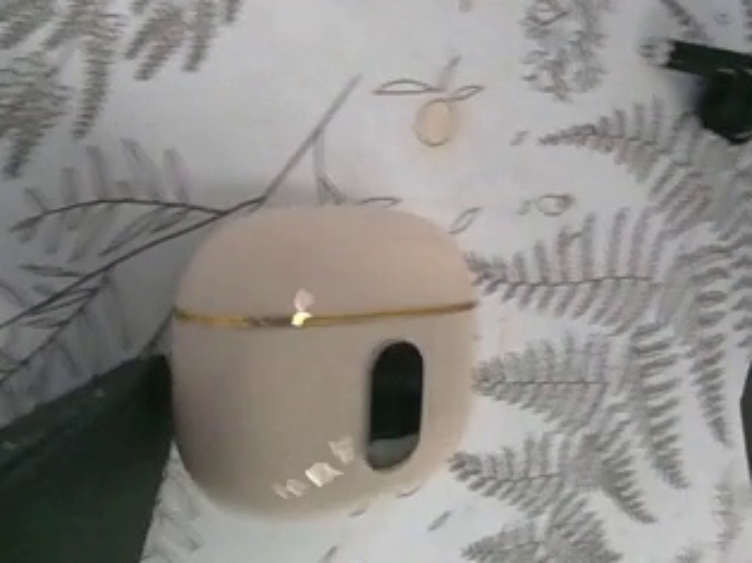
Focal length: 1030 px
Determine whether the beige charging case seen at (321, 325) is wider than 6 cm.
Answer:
No
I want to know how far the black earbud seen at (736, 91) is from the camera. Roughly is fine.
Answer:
Approximately 22 cm
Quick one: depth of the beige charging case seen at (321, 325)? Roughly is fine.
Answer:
Approximately 14 cm
